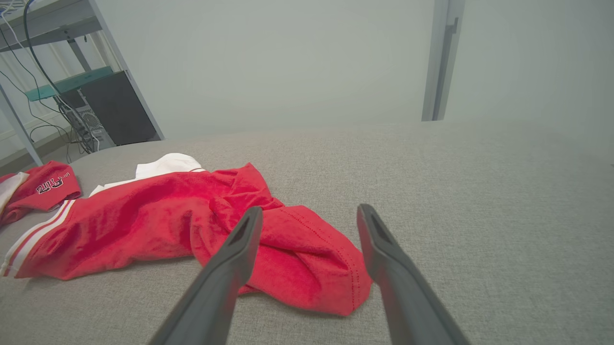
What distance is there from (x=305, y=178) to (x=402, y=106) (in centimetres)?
55.0

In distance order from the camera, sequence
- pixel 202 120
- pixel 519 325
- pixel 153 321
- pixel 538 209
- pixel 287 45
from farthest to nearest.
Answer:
pixel 202 120
pixel 287 45
pixel 538 209
pixel 153 321
pixel 519 325

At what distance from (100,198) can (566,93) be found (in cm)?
104.7

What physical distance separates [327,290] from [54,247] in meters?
0.287

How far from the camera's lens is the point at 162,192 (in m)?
0.296

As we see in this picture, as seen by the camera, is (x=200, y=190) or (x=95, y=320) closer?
(x=95, y=320)

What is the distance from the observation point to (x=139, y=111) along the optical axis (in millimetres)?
1730

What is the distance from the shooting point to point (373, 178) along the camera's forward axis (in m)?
0.301

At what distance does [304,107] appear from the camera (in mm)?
777

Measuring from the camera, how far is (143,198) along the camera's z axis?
283 mm

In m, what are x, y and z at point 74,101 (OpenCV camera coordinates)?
(-1.282, -0.495, 1.260)

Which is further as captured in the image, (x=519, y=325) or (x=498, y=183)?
(x=498, y=183)

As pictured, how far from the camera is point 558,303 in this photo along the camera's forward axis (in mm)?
167

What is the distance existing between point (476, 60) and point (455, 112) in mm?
141

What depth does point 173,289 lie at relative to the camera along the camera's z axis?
0.222m

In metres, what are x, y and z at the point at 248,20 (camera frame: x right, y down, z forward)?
(-0.161, -0.477, 0.653)

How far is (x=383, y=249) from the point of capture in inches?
3.20

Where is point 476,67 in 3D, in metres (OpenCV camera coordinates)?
(0.455, -0.330, 0.618)

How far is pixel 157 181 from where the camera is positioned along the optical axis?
292 millimetres

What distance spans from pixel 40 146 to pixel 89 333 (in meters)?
1.934

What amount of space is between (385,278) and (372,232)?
1.8 centimetres

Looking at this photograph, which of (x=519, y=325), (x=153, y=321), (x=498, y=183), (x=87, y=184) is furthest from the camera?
(x=87, y=184)

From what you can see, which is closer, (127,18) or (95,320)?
(95,320)
